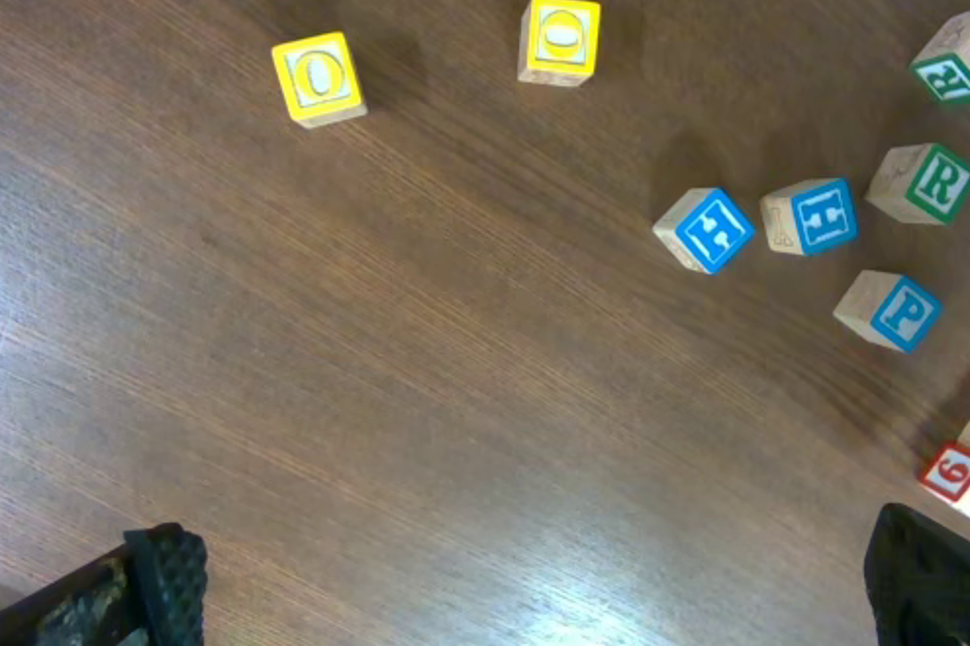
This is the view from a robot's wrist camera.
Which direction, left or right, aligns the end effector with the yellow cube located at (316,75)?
Left.
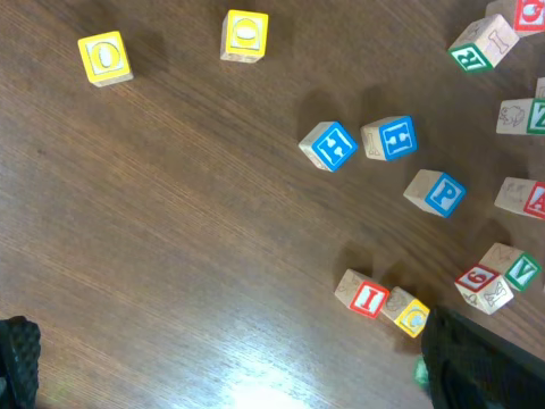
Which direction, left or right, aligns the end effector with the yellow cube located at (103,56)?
Left.
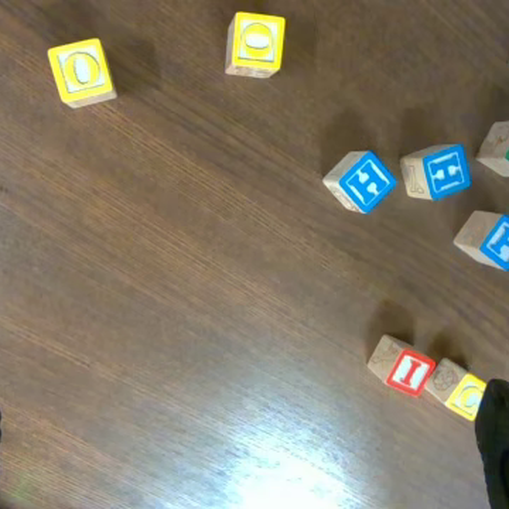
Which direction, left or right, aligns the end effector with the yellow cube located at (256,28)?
Right.
